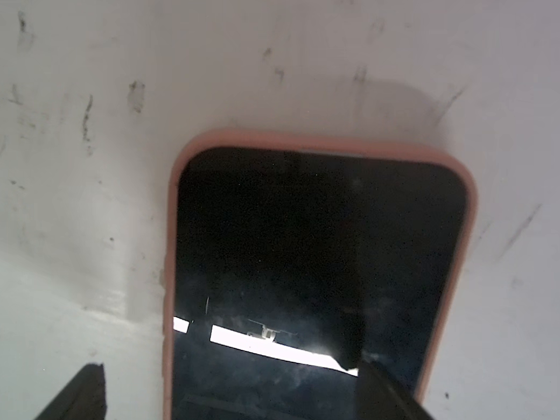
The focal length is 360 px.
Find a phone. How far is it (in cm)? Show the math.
Pixel: (321, 231)
Opposite edges: (165, 315), (440, 330)
Apparent span = √((440 - 165)² + (330 - 315)²) = 275 px
Actual span ≈ 7.3 cm
Depth = focal length · actual span / apparent span = 360 · 7.3 / 275 = 9.6 cm
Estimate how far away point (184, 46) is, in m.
0.088
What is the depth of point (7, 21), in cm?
8.7
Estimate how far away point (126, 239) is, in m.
0.102
